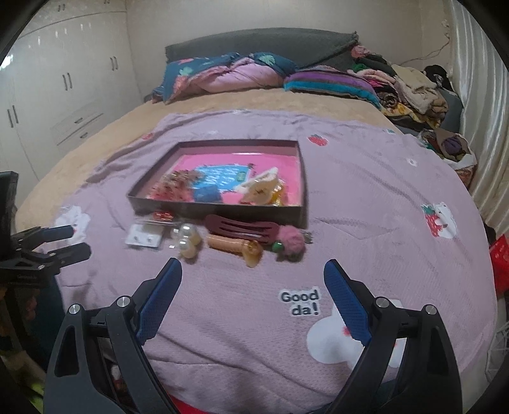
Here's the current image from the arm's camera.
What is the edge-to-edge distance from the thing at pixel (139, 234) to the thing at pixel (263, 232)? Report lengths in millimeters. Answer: 75 mm
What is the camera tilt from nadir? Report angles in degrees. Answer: 46 degrees
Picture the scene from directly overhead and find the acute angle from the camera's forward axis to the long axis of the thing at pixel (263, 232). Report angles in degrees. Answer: 74 degrees
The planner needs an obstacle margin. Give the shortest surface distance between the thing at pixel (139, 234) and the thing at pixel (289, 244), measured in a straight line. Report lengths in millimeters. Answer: 168 mm
